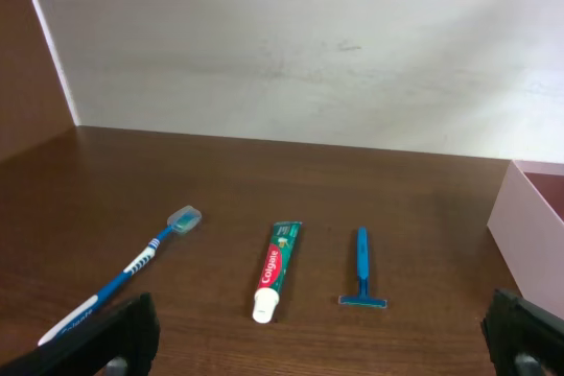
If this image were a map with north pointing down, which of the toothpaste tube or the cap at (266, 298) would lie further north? the cap
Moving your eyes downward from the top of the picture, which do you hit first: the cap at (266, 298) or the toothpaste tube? the toothpaste tube
